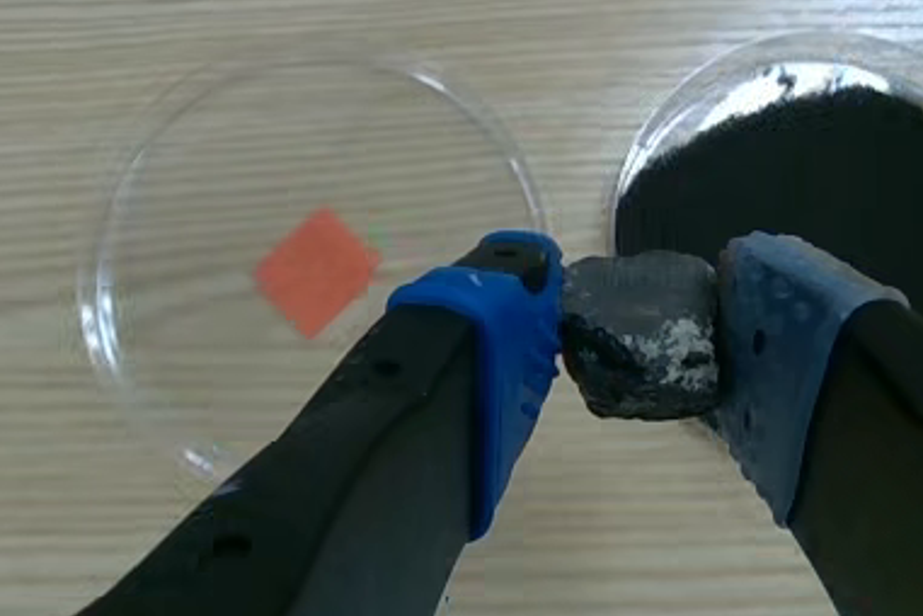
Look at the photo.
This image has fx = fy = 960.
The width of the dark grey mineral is 2.5 cm.
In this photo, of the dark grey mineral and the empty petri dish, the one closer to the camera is the dark grey mineral.
